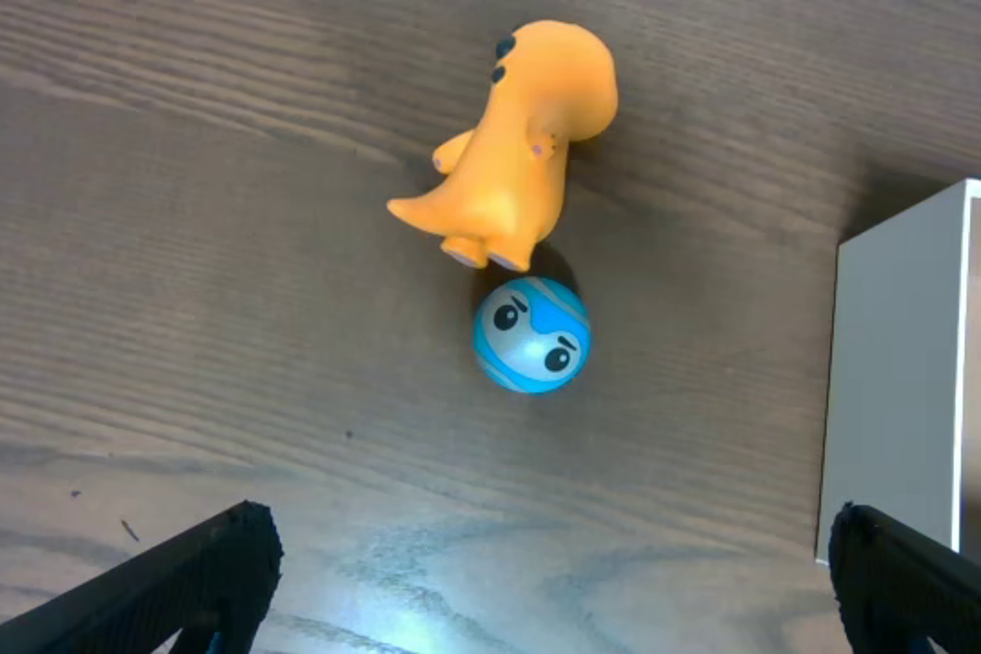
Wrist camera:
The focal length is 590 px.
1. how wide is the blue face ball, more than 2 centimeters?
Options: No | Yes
Yes
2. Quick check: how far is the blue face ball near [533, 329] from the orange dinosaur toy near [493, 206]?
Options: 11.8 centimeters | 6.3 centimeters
6.3 centimeters
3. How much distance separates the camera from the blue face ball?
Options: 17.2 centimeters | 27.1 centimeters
27.1 centimeters
